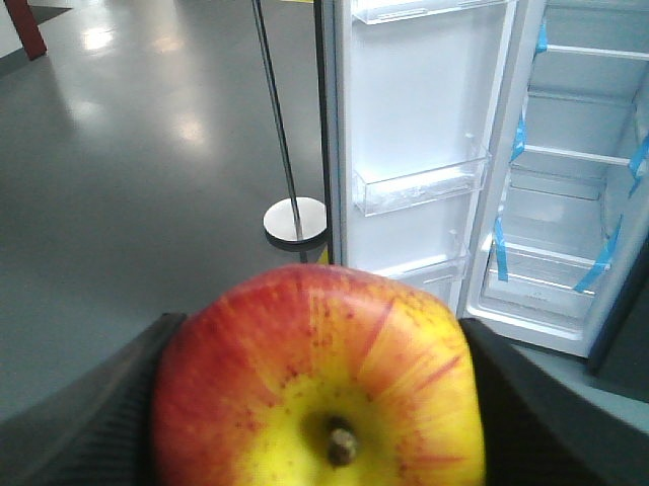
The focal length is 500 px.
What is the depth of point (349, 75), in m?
0.859
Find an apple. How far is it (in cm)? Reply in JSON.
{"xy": [320, 375], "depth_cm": 9.0}
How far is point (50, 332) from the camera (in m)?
1.717
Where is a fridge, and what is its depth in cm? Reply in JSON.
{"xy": [485, 122], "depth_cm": 100.9}
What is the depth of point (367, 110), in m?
0.942
